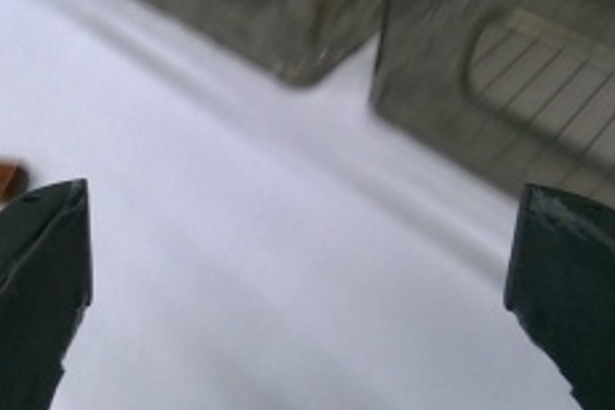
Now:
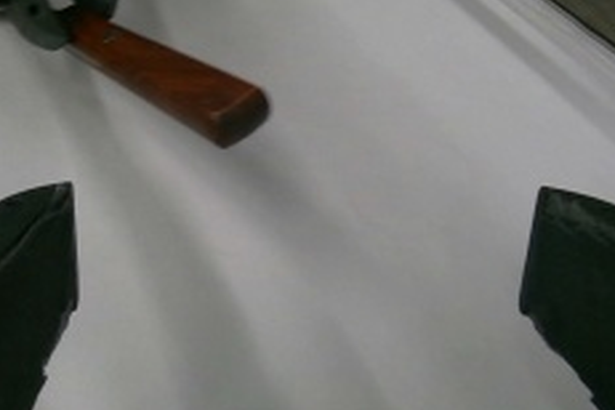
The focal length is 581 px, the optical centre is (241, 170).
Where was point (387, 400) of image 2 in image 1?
out of view
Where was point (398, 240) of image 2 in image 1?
hidden
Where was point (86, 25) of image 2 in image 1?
moved
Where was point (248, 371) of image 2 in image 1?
out of view
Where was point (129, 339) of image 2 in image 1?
out of view
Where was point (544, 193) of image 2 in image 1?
on the gripper
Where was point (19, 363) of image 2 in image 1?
on the gripper
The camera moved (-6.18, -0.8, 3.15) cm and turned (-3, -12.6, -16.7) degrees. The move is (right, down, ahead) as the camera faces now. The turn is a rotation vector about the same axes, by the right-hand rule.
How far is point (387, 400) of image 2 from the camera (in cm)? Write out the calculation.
In image 1: out of view, so can't triangulate
Depth ≈ 13.3 cm
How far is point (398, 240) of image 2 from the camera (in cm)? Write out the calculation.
In image 1: hidden, so can't triangulate
Depth ≈ 15.8 cm
